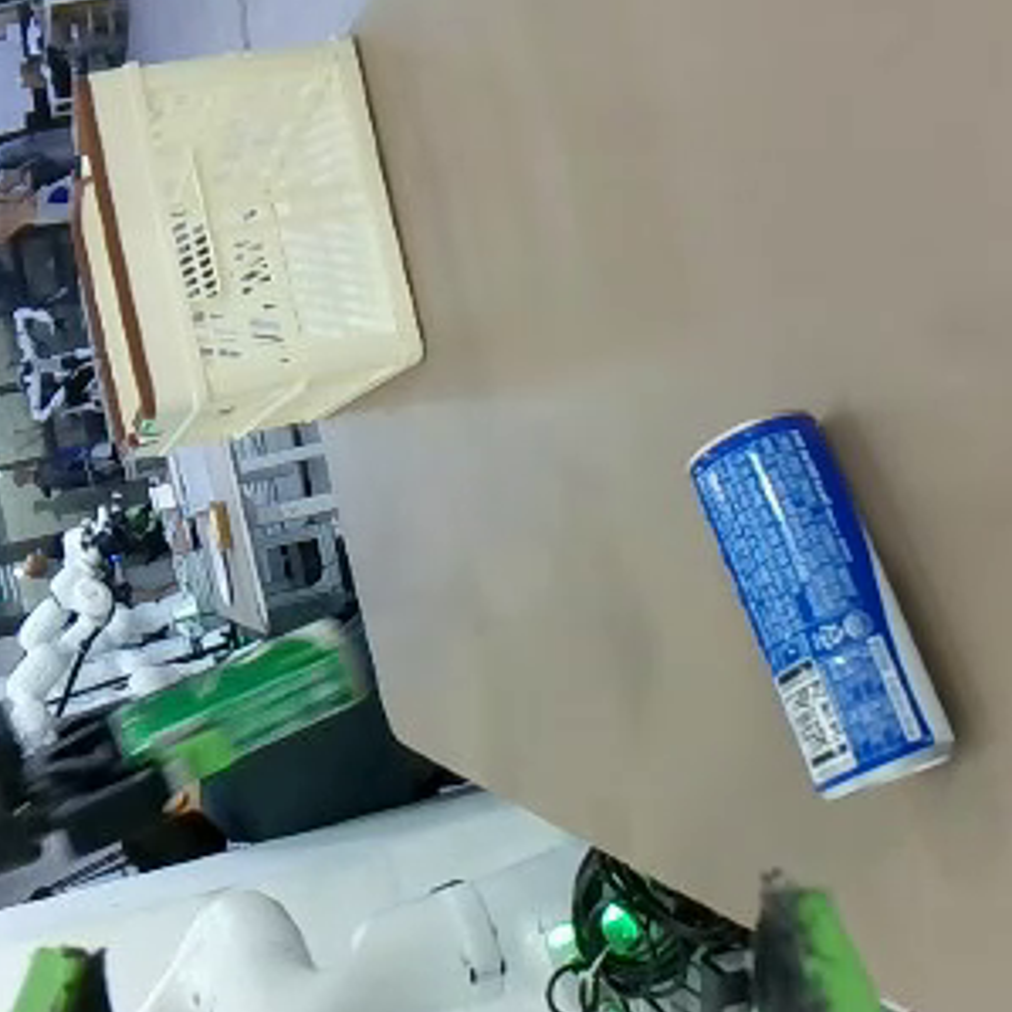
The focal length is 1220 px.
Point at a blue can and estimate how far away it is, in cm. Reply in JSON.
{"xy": [858, 692], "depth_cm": 39.2}
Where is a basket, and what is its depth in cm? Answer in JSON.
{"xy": [255, 279], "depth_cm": 81.8}
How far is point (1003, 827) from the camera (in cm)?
39.4
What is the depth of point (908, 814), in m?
0.447
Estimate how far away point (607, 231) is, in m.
0.568
